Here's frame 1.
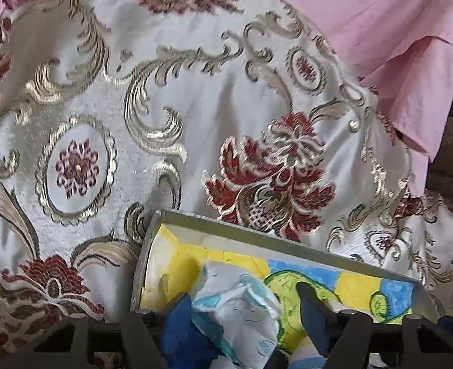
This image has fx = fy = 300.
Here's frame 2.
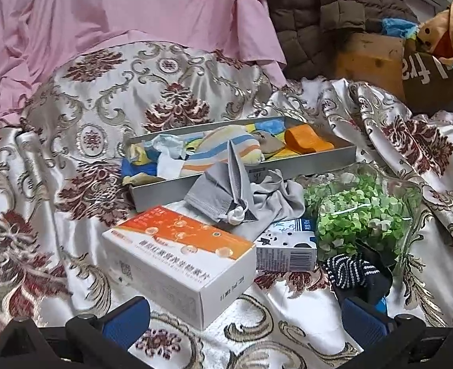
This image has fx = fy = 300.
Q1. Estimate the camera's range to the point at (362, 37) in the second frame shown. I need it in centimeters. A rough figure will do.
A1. 75 cm.

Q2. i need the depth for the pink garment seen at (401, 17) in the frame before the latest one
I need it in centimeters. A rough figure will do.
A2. 57 cm.

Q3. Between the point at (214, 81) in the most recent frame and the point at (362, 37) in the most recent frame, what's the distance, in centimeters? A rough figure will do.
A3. 47 cm.

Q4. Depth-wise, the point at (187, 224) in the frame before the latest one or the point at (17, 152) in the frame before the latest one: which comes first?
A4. The point at (17, 152) in the frame before the latest one.

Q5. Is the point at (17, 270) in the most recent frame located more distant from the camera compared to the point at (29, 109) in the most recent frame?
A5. Nope.

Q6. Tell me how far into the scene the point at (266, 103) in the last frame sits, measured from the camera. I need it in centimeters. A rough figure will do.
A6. 76 cm.

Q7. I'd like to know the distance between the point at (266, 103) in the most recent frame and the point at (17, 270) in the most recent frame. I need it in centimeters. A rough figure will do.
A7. 69 cm.

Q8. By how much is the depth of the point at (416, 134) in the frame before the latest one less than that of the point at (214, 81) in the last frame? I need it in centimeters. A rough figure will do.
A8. 22 cm.

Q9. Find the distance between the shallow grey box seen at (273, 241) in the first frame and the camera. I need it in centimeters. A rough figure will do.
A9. 27 cm.

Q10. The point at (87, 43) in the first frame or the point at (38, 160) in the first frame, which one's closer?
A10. The point at (38, 160) in the first frame.

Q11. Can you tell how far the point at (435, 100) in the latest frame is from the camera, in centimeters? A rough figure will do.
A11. 53 cm.

